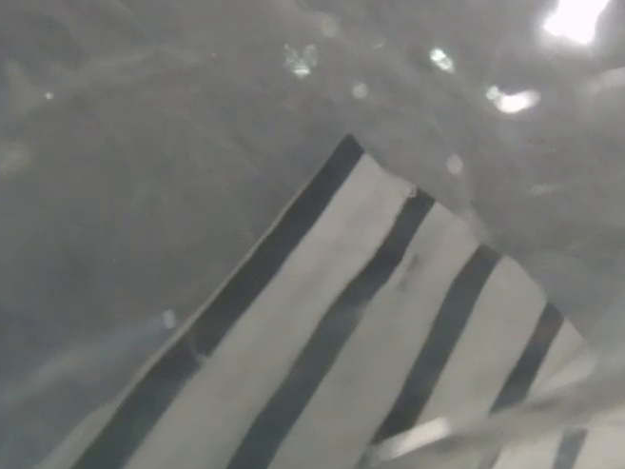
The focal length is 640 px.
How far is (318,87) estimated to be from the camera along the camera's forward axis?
144 mm

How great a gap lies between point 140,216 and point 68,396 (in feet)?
0.105

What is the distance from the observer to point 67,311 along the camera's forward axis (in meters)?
0.122

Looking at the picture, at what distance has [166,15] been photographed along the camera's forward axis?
0.142m

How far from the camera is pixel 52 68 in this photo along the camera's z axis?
0.135m

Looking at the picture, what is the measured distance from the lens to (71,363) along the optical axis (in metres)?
0.120

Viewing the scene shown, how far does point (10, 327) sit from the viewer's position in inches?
4.72

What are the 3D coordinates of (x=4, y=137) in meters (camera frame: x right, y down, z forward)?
(-0.054, -0.016, 0.129)

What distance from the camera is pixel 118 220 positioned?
0.128m

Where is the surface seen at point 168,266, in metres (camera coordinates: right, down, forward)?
(-0.025, 0.006, 0.127)

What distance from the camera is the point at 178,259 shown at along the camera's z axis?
0.419ft

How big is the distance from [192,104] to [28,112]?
0.029 metres

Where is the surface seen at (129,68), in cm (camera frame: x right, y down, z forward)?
(-3.4, -3.0, 13.7)

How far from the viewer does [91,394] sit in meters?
0.119
